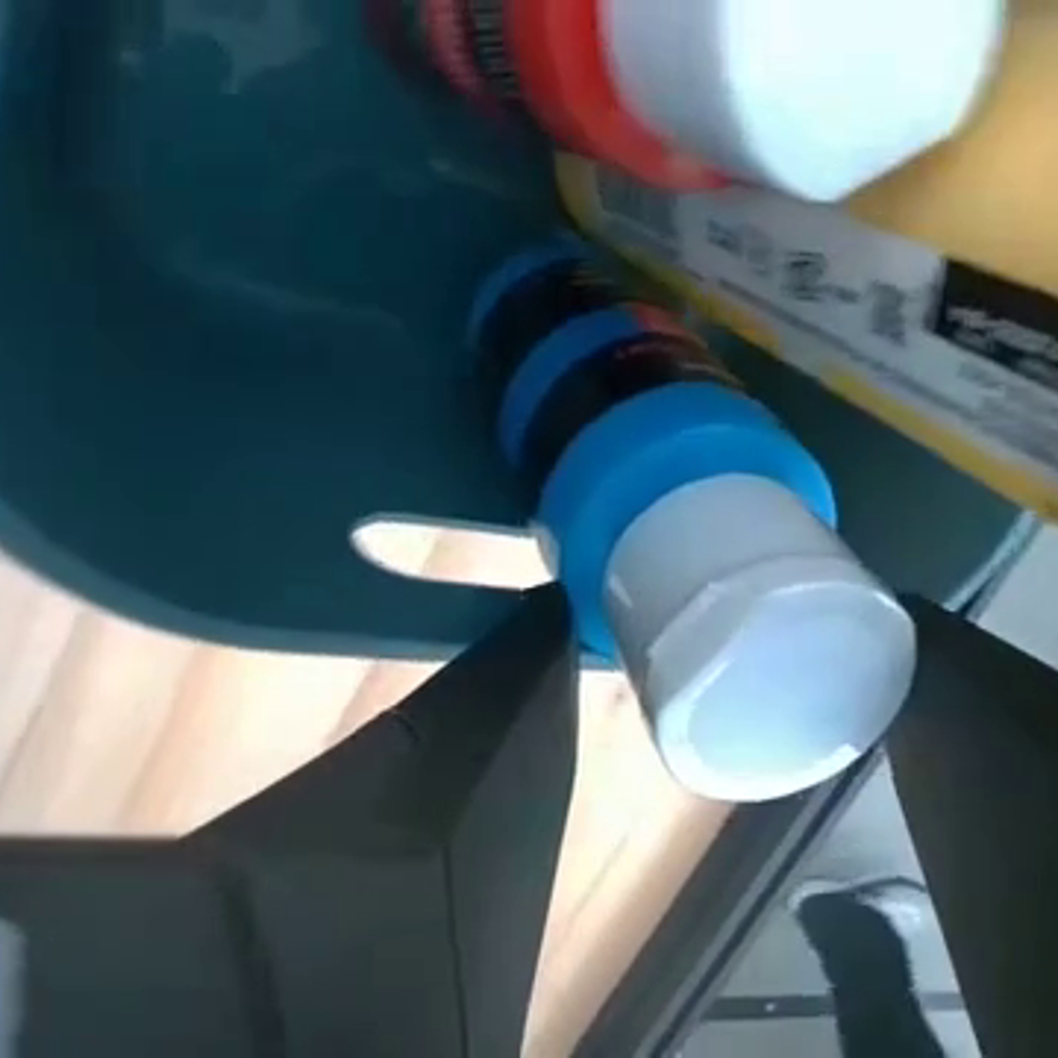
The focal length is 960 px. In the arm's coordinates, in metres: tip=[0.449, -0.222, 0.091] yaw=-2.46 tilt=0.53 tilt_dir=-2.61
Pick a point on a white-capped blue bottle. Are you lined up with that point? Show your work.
White-capped blue bottle: pixel (730, 601)
Spot straight below the gripper: (746, 696)
Offset right in the image ≈ -0.012 m
Offset up in the image ≈ 0.023 m
Image right, in the arm's axes = (cos(yaw), sin(yaw)) = (cos(-2.46), sin(-2.46)) = (-0.777, -0.630)
Image up, in the arm's axes = (-sin(yaw), cos(yaw)) = (0.630, -0.777)
Move = offset right × image right + offset up × image up = -0.012 × (-0.777, -0.630) + 0.023 × (0.630, -0.777) = (0.024, -0.010) m
Goal = tip + move = (0.449, -0.222) + (0.024, -0.010) = (0.473, -0.232) m
Length of the move = √(0.024² + (-0.010)²) = 0.026 m
Lined up (within 0.02 m)? 0.026 ≥ 0.02, so no
